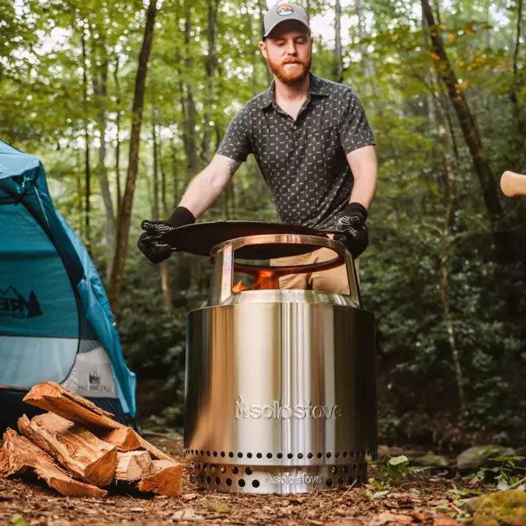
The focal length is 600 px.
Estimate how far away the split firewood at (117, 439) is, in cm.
229.1
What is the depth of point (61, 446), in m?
2.197
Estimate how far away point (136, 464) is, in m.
2.156
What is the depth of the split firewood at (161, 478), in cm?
215.6
